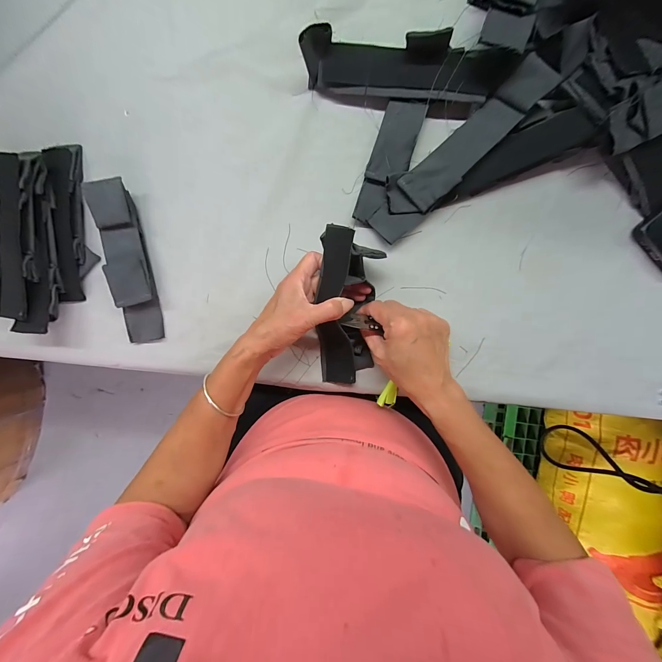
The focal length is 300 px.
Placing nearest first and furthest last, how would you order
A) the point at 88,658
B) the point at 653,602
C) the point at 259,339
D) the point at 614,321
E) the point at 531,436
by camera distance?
the point at 88,658 < the point at 259,339 < the point at 614,321 < the point at 653,602 < the point at 531,436

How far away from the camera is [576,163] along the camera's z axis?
336 millimetres

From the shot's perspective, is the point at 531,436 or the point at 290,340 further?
the point at 531,436

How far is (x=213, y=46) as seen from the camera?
36.0cm

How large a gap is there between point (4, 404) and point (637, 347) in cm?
175.7

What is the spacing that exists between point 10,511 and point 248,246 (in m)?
1.86

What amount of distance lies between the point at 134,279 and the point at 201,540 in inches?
12.04

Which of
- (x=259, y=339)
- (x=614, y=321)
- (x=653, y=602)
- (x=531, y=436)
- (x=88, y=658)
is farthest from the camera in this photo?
(x=531, y=436)

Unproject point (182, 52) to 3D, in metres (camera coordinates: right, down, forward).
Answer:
(-0.181, -0.341, 0.362)

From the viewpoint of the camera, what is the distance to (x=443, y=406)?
29.5cm

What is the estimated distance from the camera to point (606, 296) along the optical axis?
347mm

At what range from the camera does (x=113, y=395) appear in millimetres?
1236

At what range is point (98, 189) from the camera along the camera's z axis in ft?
1.15

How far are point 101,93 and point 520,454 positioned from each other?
1.29 metres

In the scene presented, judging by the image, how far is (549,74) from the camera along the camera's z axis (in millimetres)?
301

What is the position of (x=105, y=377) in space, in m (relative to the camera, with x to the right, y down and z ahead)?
(-0.924, 0.190, 1.213)

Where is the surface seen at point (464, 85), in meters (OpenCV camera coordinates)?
(0.145, -0.267, 0.322)

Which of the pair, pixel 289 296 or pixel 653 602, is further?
pixel 653 602

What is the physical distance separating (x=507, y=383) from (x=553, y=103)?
32.4 centimetres

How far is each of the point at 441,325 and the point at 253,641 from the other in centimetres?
27.6

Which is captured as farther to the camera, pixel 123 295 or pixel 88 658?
pixel 123 295

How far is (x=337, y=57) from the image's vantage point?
33.1 centimetres

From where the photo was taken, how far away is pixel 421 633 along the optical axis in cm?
16.6
